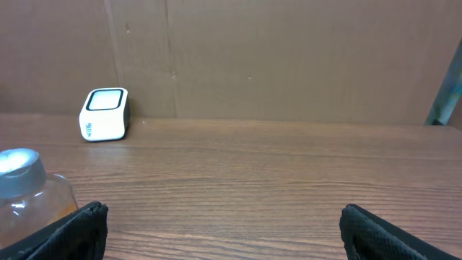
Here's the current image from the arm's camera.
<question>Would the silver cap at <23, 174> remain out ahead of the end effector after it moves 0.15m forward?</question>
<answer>no</answer>
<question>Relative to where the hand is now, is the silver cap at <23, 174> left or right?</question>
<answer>left</answer>
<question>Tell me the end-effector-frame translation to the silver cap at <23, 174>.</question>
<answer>left 0.147m; down 0.027m; forward 0.064m</answer>
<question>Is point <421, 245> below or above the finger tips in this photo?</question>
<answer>below</answer>
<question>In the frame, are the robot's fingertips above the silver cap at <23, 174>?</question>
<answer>no</answer>
